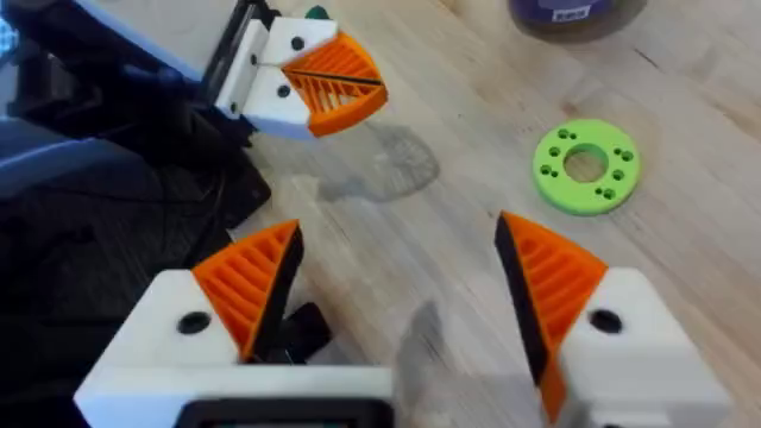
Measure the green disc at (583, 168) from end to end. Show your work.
Actual span ≈ 9.1 cm
Edges: (550, 202), (622, 130)
Span in the image = sqrt((622 - 550)^2 + (202 - 130)^2) = 102 px
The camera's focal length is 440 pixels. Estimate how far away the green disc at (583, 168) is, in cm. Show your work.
Distance from the camera = focal length * actual span / span in the image = 440 * 9.1 / 102 = 39.3 cm
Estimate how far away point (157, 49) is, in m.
0.283
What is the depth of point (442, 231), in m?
0.436
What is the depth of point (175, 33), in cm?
28.8
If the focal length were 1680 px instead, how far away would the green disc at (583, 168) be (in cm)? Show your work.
Distance from the camera = focal length * actual span / span in the image = 1680 * 9.1 / 102 = 149.9 cm
